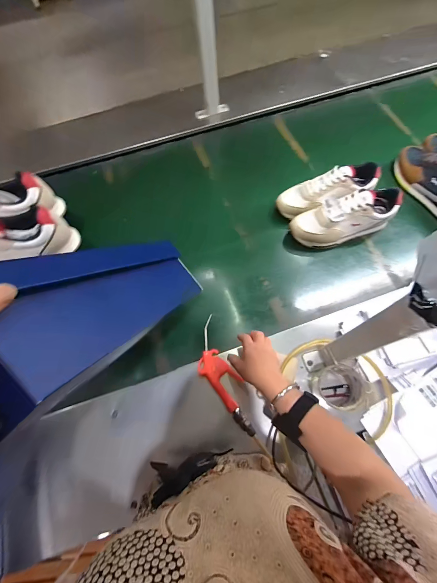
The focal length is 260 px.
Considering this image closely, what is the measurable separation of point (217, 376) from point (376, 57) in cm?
132.1

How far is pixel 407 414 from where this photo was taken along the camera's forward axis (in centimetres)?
52.1

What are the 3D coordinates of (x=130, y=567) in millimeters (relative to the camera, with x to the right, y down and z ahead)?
(-69, 218, 205)

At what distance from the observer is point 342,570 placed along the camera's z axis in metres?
0.18

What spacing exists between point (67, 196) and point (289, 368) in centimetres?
75.3

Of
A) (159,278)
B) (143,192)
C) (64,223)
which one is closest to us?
(159,278)

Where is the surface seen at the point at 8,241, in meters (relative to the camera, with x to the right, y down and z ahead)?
(-0.397, -0.095, 0.492)

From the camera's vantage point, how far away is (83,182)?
0.79 metres

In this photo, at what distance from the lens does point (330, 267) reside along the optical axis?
0.69 meters

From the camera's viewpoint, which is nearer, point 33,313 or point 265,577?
point 265,577

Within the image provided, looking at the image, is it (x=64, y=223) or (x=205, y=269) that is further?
(x=205, y=269)

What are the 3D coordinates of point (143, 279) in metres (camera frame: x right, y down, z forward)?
(-0.118, -0.018, 0.408)

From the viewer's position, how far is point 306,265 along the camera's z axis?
2.301 feet

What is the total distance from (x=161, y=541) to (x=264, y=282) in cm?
53.9

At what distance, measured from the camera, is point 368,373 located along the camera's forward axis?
54.2 cm

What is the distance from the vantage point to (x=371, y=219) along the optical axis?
662mm

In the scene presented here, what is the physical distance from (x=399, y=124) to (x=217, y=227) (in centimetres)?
69.8

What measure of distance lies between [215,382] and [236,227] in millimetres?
433

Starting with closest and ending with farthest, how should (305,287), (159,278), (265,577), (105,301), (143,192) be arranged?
(265,577) → (105,301) → (159,278) → (305,287) → (143,192)

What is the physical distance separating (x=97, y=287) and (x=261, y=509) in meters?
0.30

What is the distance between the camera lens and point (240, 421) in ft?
1.70

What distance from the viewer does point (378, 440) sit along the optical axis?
1.650ft
